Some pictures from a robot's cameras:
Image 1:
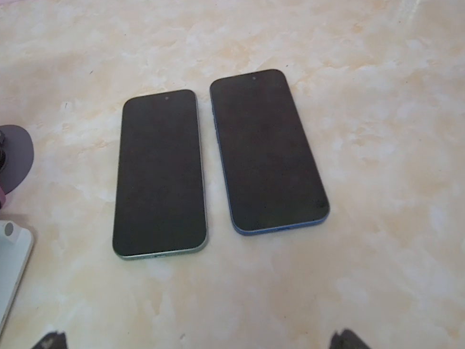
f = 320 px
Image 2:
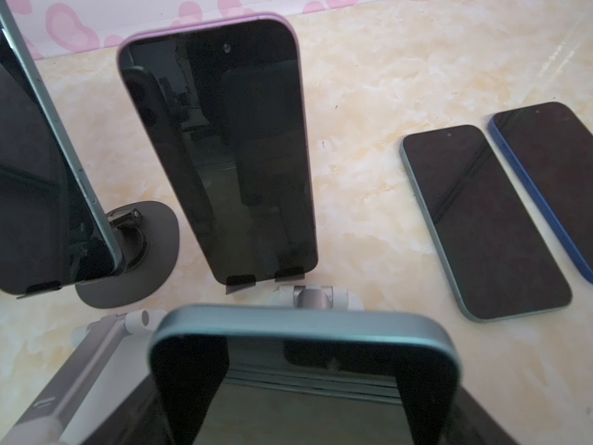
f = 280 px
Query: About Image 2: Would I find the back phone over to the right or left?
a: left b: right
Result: b
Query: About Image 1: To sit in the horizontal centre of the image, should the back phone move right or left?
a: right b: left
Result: a
